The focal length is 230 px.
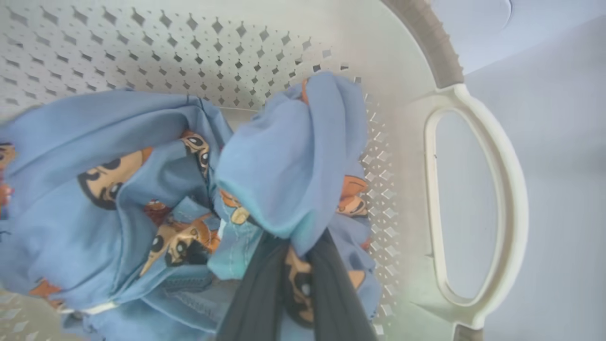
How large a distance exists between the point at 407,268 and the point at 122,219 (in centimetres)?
14.6

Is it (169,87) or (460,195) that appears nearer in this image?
(169,87)

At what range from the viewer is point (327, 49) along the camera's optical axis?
131 mm

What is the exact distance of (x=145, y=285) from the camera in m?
0.106

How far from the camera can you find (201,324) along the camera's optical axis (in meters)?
0.120

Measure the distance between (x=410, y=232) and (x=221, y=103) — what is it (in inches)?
6.28

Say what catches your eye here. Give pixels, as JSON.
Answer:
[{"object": "clothes", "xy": [284, 166]}]

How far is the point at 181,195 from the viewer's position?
0.407 ft

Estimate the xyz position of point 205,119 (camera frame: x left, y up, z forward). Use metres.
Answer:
(0.056, 0.027, 0.137)

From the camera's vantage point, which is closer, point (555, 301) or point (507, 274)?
point (507, 274)

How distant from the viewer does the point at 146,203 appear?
0.114 meters

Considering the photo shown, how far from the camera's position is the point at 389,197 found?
139 millimetres

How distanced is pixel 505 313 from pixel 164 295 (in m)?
0.405

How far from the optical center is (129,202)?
0.107m

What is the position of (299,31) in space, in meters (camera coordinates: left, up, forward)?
(0.001, 0.070, 0.123)

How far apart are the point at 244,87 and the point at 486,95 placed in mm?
341

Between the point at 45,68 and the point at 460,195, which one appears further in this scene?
the point at 460,195

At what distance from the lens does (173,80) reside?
0.491 ft
